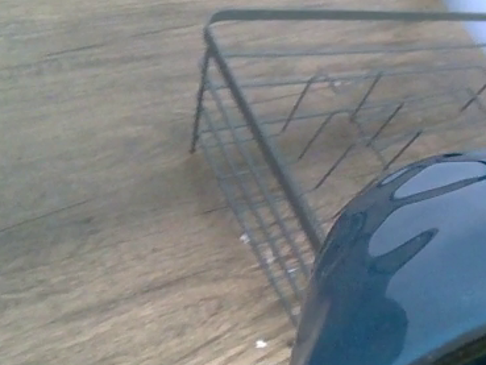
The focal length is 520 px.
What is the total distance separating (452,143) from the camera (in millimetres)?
568

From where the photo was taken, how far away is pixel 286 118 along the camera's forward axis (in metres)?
0.49

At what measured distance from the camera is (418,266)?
7.5 cm

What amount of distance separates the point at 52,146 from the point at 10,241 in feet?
0.26

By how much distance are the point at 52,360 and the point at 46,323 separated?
0.075 feet

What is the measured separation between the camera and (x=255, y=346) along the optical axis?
0.35 meters

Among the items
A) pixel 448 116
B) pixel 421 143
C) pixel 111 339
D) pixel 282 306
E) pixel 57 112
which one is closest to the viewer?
pixel 111 339

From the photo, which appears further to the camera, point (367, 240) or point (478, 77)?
point (478, 77)

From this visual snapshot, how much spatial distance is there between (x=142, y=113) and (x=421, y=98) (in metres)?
0.33

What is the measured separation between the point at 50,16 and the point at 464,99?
470 mm

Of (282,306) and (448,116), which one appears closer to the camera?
(282,306)

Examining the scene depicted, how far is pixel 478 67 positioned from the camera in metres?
0.69

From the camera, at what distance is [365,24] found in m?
0.64

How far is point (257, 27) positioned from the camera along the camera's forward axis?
553 mm

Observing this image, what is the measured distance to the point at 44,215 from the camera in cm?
35.7

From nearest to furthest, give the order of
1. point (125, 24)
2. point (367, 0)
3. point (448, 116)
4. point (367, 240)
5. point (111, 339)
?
1. point (367, 240)
2. point (111, 339)
3. point (125, 24)
4. point (448, 116)
5. point (367, 0)

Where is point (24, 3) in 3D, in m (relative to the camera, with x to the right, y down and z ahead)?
(-0.181, -0.149, 0.456)

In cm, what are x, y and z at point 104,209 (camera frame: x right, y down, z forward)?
(-9.7, 1.9, 37.5)

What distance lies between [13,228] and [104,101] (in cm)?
13.0

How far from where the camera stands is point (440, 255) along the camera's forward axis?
0.241ft

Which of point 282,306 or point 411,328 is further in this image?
point 282,306

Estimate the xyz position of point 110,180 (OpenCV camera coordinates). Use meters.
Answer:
(-0.096, -0.001, 0.389)

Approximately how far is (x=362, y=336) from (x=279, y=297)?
322 mm
